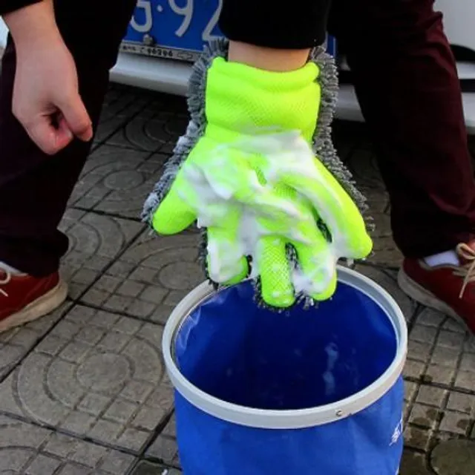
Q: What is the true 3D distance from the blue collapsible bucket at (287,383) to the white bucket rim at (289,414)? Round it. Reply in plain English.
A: From the blue collapsible bucket at (287,383) to the white bucket rim at (289,414) it is 1 foot.
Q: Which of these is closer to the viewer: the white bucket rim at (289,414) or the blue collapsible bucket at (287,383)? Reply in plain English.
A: For the white bucket rim at (289,414) versus the blue collapsible bucket at (287,383), closer to the camera is the white bucket rim.
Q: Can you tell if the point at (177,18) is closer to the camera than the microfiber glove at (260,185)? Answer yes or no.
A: No.
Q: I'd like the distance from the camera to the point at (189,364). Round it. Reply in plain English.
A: Seen from the camera, the point at (189,364) lies at a depth of 5 feet.
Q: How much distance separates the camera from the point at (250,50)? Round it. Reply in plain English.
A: The camera sees the point at (250,50) at a depth of 4 feet.
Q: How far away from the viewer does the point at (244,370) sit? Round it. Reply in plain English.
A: The camera sees the point at (244,370) at a depth of 5 feet.
